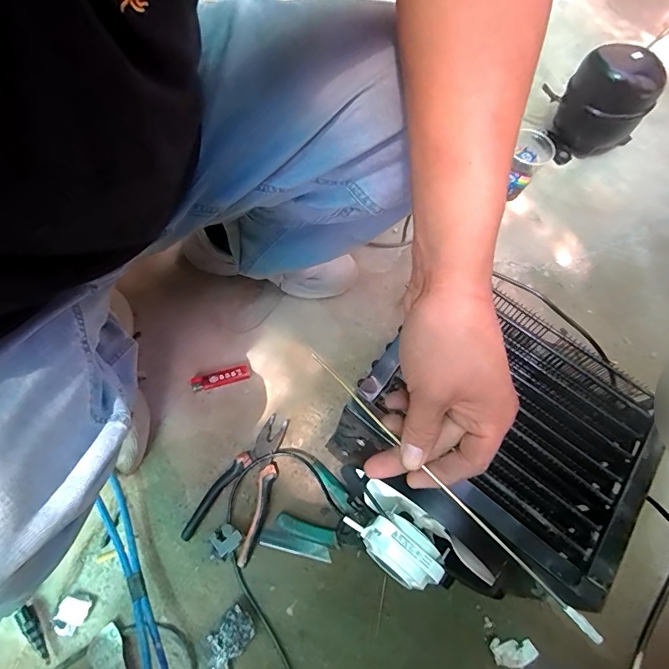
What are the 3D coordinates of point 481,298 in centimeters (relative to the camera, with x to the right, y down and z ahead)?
(8.3, -2.0, 24.5)

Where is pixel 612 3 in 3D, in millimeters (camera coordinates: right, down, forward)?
(749, -892, 1167)

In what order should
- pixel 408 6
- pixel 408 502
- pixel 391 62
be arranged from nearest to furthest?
pixel 408 6
pixel 391 62
pixel 408 502

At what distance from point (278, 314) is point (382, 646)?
47.5cm

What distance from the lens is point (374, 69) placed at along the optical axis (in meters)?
0.33

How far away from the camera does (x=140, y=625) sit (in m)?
0.48

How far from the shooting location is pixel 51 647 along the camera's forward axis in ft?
1.61

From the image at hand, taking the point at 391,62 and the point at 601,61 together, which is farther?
the point at 601,61

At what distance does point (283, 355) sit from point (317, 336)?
6.5 cm

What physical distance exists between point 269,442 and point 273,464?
3.1 cm

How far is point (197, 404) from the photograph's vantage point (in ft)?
2.08

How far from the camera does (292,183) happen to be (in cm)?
40.0

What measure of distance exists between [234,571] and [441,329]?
470 millimetres

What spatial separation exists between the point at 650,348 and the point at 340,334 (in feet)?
1.64

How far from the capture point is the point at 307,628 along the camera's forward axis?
1.749ft

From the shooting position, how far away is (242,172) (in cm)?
38.8

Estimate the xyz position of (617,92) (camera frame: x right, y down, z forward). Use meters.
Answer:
(0.515, -0.442, 0.791)

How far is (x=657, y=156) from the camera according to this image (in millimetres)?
945

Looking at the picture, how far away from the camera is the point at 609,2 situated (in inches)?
45.99

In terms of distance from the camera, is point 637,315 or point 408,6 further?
point 637,315

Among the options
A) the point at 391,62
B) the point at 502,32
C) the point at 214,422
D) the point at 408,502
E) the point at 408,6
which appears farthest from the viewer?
the point at 214,422

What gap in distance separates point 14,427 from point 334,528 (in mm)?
429
